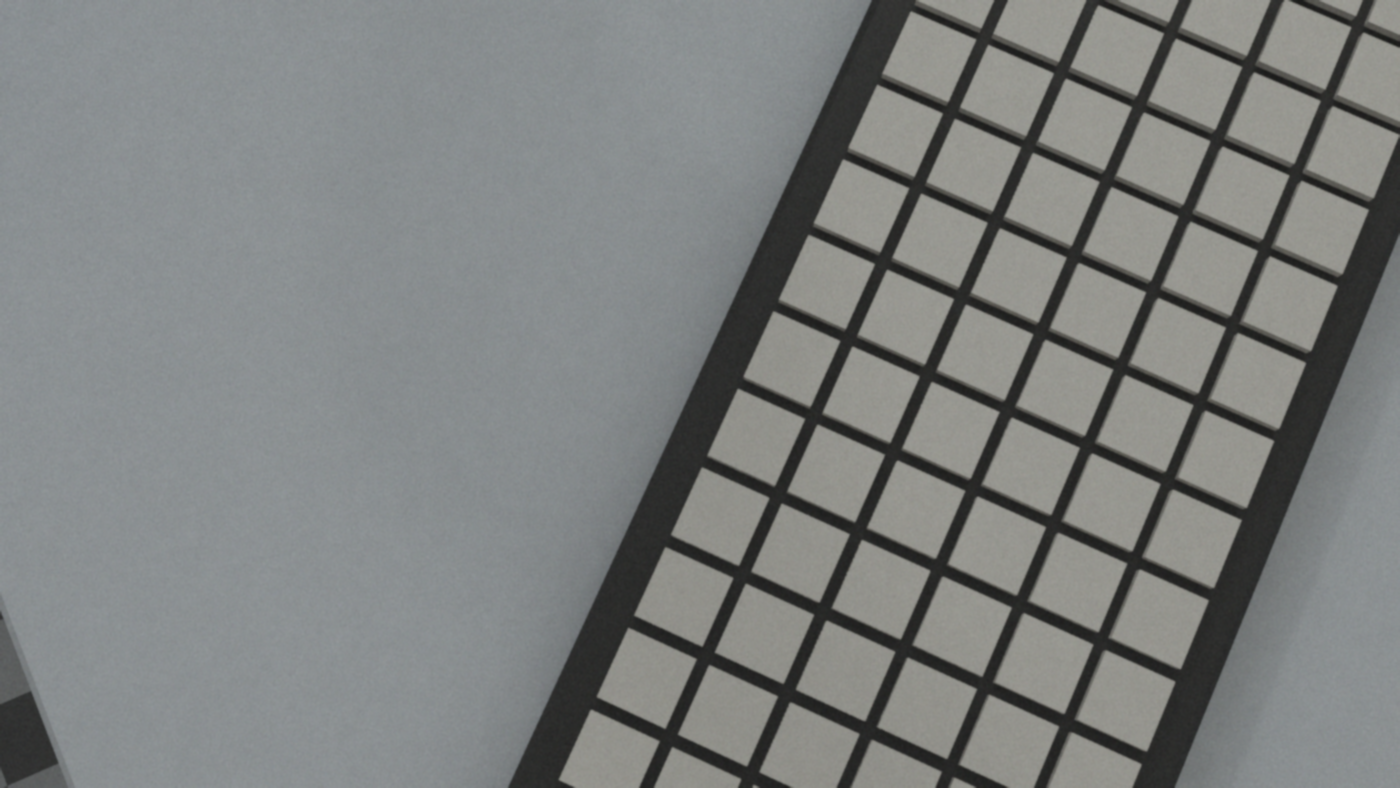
Tell me the distance from the viewpoint to the point at (498, 532). About 428 mm.
Where along the depth axis is the point at (1030, 50), counting from the camera? About 429 mm from the camera.
depth of the point at (996, 3) The depth is 434 mm.
If I drew a straight line from the point at (604, 694) to the point at (498, 532), how long would it be? Around 47 mm, point to point.
How far does the camera sit from the point at (875, 500)? Maybe 415 mm.
What's the distance from my viewpoint to the point at (939, 782)? About 406 mm from the camera.
